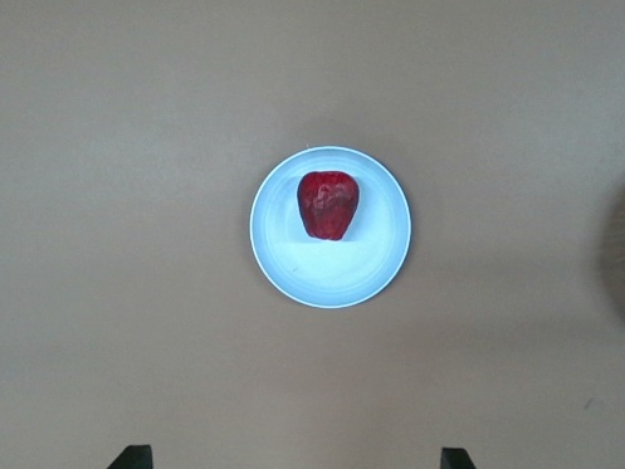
Would the apple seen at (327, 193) slide through a gap that the blue plate seen at (318, 273) only barely fits through?

Yes.

To describe the apple compared to the blue plate seen at (318, 273) in real life, which word is accurate, bigger or smaller?

Smaller.

